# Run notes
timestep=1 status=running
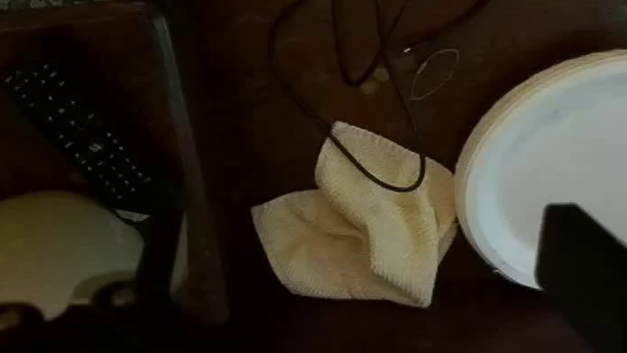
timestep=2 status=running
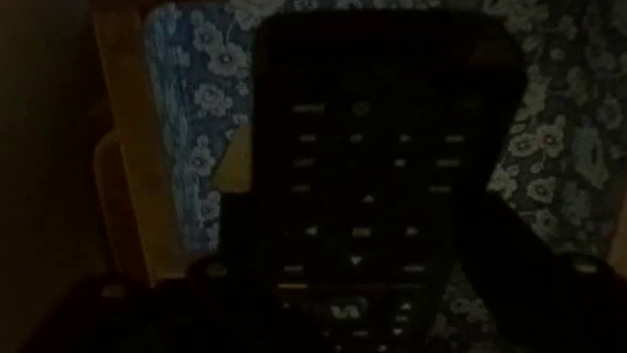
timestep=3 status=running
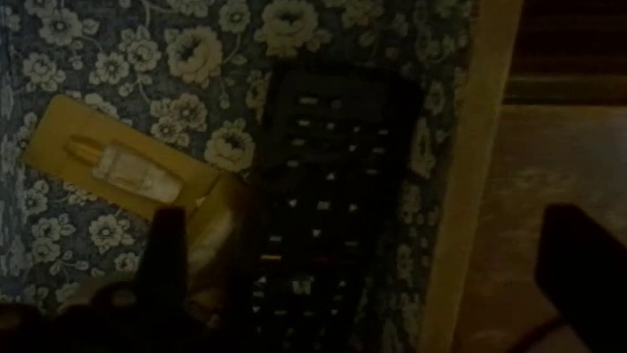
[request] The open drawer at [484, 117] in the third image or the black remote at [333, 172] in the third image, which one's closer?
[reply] The open drawer
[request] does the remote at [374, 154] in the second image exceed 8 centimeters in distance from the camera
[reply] Yes
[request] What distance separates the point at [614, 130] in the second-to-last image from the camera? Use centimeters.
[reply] About 22.8 centimeters
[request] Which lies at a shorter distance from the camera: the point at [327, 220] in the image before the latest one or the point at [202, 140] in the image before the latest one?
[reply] The point at [327, 220] in the image before the latest one
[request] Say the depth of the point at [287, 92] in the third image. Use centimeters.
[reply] About 23.1 centimeters
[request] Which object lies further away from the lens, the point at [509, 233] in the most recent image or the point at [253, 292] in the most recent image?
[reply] The point at [509, 233] in the most recent image
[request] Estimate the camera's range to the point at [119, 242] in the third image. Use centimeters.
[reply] About 26.1 centimeters
